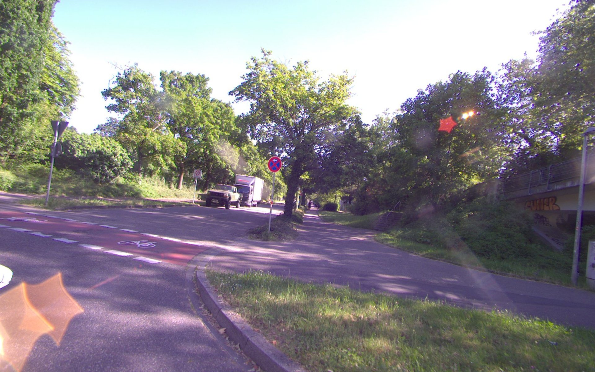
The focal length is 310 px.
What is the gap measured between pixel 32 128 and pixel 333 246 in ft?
63.7

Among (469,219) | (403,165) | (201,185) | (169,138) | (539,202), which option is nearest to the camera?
(469,219)

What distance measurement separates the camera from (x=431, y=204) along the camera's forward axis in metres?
20.9

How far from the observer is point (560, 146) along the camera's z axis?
23.4 meters

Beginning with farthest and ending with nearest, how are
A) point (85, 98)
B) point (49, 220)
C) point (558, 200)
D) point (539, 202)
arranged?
point (85, 98) → point (539, 202) → point (558, 200) → point (49, 220)

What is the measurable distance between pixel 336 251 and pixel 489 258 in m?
6.57

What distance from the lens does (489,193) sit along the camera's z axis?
64.9ft

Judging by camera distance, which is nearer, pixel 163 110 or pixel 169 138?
pixel 169 138

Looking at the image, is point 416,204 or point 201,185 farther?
point 201,185

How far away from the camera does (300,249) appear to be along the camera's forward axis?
392 inches

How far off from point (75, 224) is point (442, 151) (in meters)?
19.6

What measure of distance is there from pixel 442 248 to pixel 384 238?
8.80 ft

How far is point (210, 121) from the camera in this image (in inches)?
1183

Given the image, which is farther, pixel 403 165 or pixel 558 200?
pixel 403 165

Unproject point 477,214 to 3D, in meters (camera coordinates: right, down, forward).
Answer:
(8.63, 0.94, 14.77)

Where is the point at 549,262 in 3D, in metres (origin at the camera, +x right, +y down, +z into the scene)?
(9.57, 2.49, 11.68)

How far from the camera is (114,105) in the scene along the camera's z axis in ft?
83.4

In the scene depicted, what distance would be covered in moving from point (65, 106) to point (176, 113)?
420 inches

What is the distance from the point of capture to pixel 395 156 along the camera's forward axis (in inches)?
781

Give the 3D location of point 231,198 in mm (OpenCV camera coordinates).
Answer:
(-6093, 364, 27690)

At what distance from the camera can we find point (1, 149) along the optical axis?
56.3 feet

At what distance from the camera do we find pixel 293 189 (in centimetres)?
2038

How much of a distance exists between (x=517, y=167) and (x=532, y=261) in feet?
50.2
